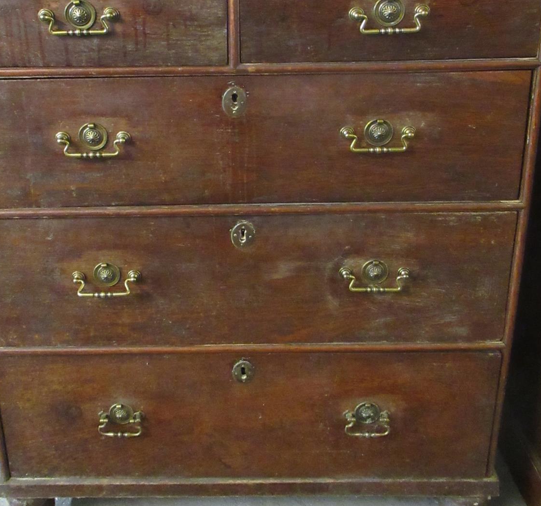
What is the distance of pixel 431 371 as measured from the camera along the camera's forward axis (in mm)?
1311

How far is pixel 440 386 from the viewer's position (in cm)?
132

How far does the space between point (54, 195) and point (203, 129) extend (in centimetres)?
27

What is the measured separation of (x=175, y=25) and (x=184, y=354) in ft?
1.88

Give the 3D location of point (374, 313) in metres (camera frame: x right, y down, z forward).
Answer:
(0.18, 0.11, 1.26)

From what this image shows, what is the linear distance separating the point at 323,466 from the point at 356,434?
99 mm

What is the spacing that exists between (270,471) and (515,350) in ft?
2.17

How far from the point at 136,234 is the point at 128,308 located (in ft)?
0.46

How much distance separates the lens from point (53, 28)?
1.03 m

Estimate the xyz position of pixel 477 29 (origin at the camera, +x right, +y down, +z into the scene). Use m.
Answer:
(0.31, -0.33, 1.07)

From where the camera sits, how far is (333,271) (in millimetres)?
1225

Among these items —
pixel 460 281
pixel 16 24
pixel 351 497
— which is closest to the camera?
pixel 16 24

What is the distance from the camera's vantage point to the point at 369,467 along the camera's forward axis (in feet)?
4.56

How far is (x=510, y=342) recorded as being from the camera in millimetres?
1277

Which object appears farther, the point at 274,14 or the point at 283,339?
the point at 283,339

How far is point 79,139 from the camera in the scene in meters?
1.11

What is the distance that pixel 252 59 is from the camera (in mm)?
1073

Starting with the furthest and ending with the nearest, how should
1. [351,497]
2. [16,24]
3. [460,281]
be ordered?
[351,497], [460,281], [16,24]

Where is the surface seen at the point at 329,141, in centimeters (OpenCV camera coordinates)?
(9, -18, 113)

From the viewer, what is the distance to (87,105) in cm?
109

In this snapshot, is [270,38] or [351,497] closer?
[270,38]

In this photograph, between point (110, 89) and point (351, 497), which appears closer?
point (110, 89)

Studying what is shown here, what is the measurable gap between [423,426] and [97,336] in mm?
622
